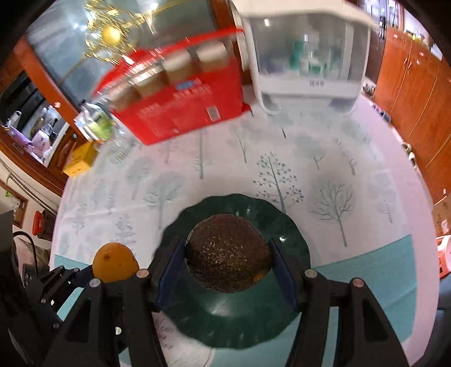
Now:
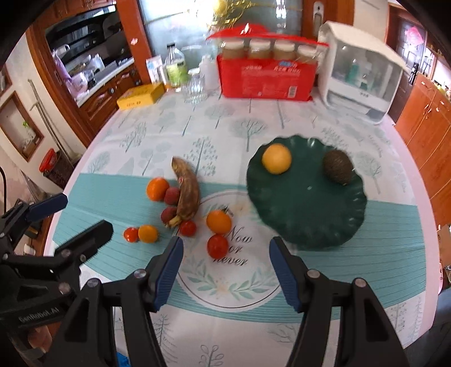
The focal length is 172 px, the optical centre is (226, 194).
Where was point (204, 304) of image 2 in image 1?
out of view
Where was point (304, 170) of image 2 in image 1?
hidden
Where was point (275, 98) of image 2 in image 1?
[197, 128]
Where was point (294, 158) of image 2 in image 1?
hidden
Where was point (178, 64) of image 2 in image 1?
[95, 120]
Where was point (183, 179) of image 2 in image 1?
hidden
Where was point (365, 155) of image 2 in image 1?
[326, 184]
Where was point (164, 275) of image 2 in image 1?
on the gripper
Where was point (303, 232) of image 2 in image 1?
[215, 330]
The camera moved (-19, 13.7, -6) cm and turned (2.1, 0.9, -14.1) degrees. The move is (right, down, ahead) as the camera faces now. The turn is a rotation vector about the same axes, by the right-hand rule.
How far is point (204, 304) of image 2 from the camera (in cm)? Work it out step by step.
Match in image 1: out of view, so can't triangulate
Depth ≈ 22.1 cm
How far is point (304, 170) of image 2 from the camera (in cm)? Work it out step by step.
Match in image 1: hidden, so can't triangulate
Depth ≈ 31.5 cm
